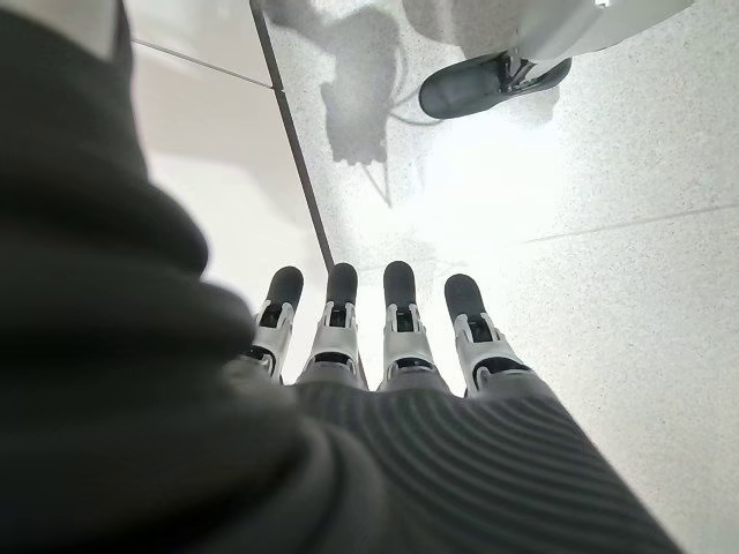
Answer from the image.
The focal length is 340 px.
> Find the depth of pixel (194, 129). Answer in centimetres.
Approximately 27.9 cm.
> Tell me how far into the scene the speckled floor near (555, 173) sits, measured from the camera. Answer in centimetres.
Approximately 45.8 cm.
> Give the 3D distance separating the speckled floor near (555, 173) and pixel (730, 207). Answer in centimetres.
Approximately 21.3 cm.
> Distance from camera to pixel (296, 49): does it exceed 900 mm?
No.
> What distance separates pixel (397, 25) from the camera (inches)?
Approximately 17.6 in.
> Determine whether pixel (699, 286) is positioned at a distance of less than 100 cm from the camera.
Yes.
